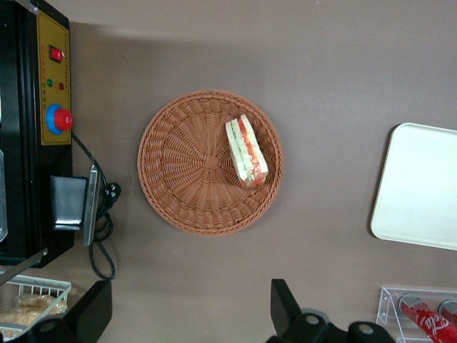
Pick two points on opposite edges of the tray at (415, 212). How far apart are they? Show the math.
True size ≈ 26.6 cm
Opposite edges: (412, 243), (430, 127)
Size in the image = sqrt((430 - 412)^2 + (243 - 127)^2) = 117 px
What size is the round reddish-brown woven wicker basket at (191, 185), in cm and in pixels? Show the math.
True size ≈ 28.8 cm
Opposite edges: (139, 171), (282, 155)
Size in the image = sqrt((282 - 139)^2 + (171 - 155)^2) = 144 px
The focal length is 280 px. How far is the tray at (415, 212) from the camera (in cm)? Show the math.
Distance = focal length * true size / size in the image = 280 * 26.6 / 117 = 63.7 cm
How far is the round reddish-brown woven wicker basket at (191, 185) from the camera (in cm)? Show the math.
Distance = focal length * true size / size in the image = 280 * 28.8 / 144 = 56.0 cm
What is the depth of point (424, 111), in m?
0.600
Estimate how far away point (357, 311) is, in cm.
65.9
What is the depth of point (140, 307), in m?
0.652
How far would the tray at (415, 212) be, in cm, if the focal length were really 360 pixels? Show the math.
Distance = focal length * true size / size in the image = 360 * 26.6 / 117 = 81.8 cm
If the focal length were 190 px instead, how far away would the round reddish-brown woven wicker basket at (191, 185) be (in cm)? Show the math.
Distance = focal length * true size / size in the image = 190 * 28.8 / 144 = 38.0 cm
